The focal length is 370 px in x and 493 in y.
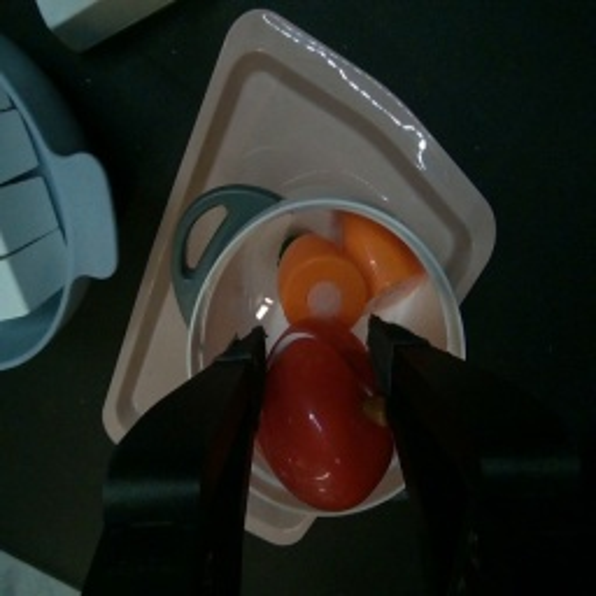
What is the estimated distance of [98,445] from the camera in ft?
0.814

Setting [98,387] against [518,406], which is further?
[98,387]

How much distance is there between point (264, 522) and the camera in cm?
25.0

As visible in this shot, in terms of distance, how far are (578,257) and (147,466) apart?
0.200 meters

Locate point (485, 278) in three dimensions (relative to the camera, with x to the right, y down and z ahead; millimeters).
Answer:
(95, -8, 184)

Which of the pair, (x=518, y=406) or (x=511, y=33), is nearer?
(x=518, y=406)

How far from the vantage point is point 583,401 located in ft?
0.647

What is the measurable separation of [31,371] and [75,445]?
48 millimetres

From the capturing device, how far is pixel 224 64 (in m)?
0.162

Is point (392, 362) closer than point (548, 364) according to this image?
Yes

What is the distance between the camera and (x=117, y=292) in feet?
0.692

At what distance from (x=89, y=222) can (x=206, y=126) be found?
62 millimetres

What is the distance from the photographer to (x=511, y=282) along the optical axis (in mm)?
183

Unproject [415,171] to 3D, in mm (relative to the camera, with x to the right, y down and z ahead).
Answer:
(55, -45, 171)

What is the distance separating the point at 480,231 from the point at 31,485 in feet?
1.064

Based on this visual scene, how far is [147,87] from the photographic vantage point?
6.90 inches

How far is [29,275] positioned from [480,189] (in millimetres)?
214

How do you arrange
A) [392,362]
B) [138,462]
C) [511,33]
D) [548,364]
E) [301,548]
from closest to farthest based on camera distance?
[138,462], [392,362], [511,33], [548,364], [301,548]

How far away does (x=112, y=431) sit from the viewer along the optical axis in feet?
0.789

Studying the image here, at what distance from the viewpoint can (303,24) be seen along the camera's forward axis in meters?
0.160

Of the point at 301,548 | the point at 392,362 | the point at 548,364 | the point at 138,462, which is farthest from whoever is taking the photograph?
the point at 301,548

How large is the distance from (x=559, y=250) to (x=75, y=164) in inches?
8.45

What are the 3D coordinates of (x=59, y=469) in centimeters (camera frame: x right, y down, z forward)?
(-17.0, 9.1, 25.8)
